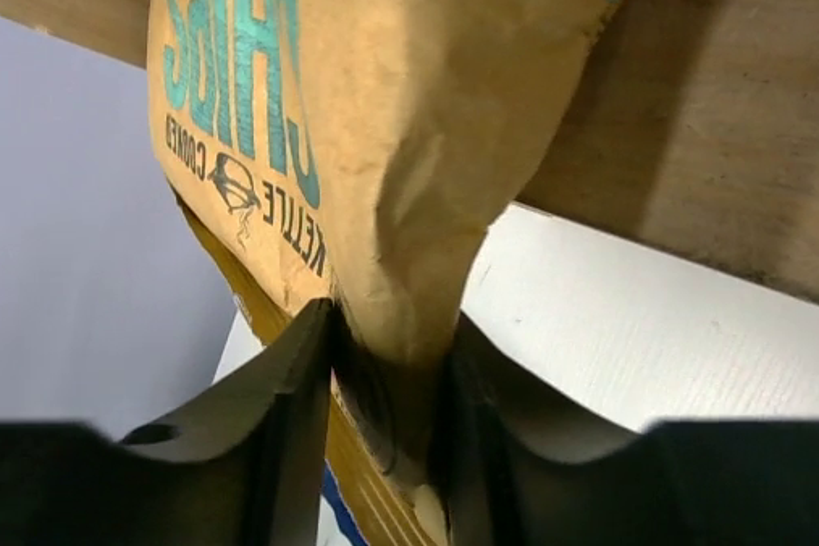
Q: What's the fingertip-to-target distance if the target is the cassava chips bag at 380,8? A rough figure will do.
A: 3 in away.
